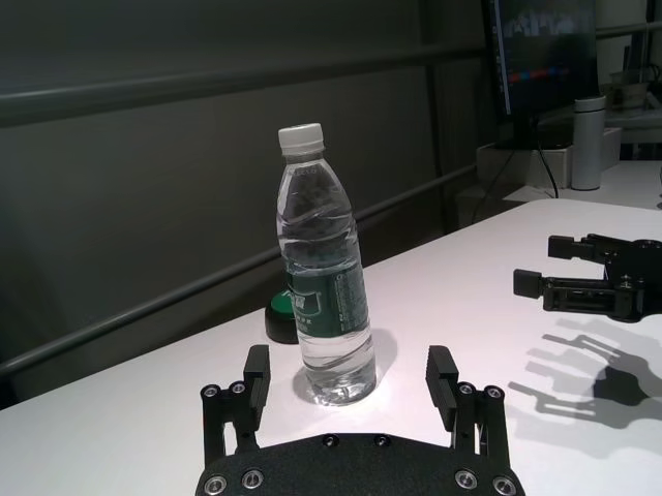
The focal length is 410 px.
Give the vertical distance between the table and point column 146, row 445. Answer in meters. 0.000 metres
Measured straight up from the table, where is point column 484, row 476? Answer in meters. 0.147 metres
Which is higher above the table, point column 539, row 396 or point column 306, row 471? point column 306, row 471
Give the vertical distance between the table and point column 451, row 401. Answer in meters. 0.132 metres
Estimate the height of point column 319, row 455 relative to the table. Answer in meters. 0.154 metres
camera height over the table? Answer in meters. 0.237 metres
